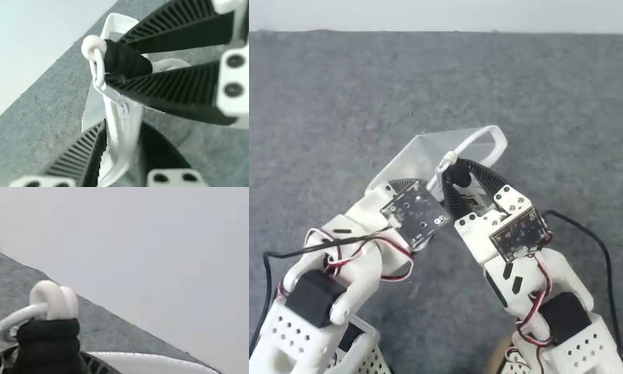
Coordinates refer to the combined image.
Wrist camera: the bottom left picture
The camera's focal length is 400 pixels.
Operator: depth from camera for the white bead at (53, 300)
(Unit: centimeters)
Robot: roughly 12.3 cm
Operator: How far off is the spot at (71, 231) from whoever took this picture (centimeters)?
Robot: roughly 52.8 cm
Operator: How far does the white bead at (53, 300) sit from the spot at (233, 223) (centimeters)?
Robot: roughly 35.9 cm
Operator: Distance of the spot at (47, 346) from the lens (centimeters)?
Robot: roughly 11.7 cm
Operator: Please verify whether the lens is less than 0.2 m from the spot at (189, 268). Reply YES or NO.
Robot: NO
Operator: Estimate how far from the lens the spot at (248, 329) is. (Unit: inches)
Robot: roughly 18.4 in
